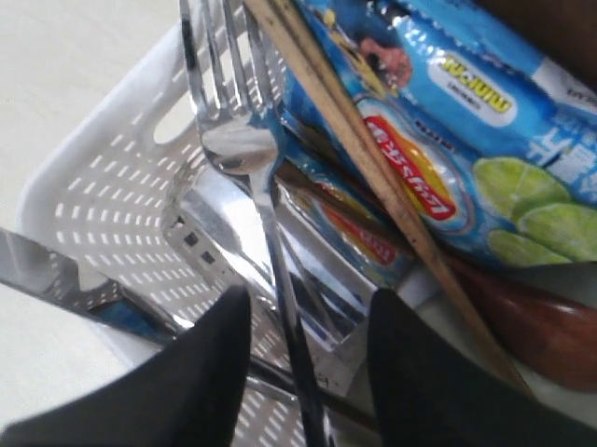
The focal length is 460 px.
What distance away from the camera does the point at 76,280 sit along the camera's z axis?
133mm

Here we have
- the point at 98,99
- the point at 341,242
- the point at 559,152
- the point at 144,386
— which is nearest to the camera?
the point at 144,386

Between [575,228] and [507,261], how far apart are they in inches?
1.35

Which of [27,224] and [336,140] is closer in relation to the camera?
[27,224]

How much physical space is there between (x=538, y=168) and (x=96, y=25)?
222mm

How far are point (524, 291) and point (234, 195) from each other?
0.109 m

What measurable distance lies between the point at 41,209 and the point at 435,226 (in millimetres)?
126

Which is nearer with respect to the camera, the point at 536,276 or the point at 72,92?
the point at 536,276

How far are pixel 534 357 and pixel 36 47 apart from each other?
0.270 metres

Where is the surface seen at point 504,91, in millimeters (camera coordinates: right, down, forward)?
(43, -24, 97)

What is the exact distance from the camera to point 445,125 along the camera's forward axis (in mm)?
111

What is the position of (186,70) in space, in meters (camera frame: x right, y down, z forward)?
(-0.035, -0.042, 0.143)

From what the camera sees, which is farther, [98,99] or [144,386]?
[98,99]

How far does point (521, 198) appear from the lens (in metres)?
0.110

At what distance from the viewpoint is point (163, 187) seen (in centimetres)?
18.4

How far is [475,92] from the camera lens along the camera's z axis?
0.327 ft

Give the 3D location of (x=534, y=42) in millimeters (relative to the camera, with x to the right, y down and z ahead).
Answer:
(50, -34, 98)

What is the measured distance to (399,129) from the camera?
132mm

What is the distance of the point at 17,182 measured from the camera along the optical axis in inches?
9.17

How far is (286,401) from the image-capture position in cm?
15.2

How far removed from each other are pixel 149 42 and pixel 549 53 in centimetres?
19.2

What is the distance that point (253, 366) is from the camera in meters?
0.150

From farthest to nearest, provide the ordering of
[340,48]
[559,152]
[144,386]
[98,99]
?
[98,99] → [340,48] → [559,152] → [144,386]
